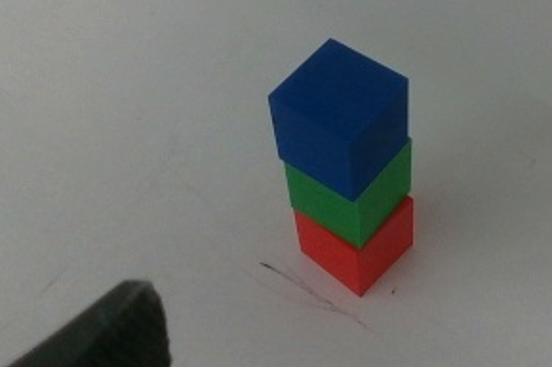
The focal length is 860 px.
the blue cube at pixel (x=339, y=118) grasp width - 6.5 cm
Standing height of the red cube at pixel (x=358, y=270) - 4.7 cm
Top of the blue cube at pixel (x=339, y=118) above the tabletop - 14.6 cm
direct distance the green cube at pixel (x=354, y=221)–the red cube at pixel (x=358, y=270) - 4.7 cm
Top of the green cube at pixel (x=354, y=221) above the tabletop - 9.2 cm
